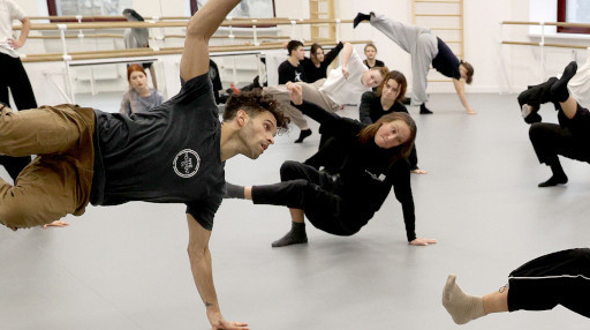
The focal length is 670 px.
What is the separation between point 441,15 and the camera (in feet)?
32.5

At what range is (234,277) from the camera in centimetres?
341

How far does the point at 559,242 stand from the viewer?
365 centimetres

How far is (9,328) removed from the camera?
116 inches

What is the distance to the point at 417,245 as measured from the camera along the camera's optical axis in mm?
3737

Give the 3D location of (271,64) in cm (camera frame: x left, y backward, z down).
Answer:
(32, -939, -140)

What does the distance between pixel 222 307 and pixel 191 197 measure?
747mm

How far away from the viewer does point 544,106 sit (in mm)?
8570

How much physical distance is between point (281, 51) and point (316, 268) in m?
6.37

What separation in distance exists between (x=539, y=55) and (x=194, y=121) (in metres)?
8.59

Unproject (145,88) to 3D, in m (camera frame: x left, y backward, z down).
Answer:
(1.16, -5.33, -0.60)

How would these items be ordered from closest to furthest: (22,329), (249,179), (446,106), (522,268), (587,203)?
(522,268) → (22,329) → (587,203) → (249,179) → (446,106)

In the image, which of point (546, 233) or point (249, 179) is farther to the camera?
point (249, 179)

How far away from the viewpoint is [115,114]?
97.7 inches

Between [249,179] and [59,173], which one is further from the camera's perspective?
[249,179]

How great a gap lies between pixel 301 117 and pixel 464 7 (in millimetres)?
5204

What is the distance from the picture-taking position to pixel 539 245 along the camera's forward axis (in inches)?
142

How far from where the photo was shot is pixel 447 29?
10.1m

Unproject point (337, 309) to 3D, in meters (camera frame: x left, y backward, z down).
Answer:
(-0.19, -2.95, 0.65)

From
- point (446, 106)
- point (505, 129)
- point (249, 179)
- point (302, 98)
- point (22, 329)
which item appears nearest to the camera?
point (22, 329)

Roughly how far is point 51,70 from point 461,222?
198 inches

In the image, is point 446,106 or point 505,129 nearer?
point 505,129

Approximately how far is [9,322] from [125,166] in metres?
1.13
